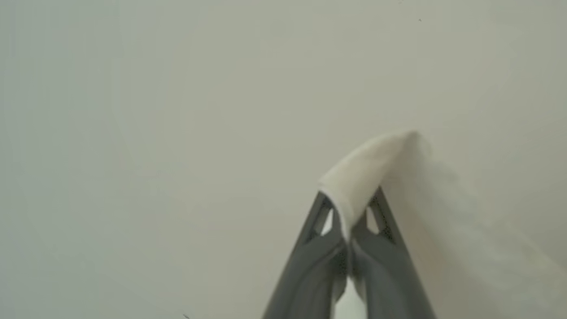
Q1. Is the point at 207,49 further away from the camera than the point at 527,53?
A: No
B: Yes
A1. B

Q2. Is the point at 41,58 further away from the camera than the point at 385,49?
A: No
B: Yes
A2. B

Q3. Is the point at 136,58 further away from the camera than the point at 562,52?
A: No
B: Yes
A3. B

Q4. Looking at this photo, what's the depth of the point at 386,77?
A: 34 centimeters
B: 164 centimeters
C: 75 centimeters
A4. A

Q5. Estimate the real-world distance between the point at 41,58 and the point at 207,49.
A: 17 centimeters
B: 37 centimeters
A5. A

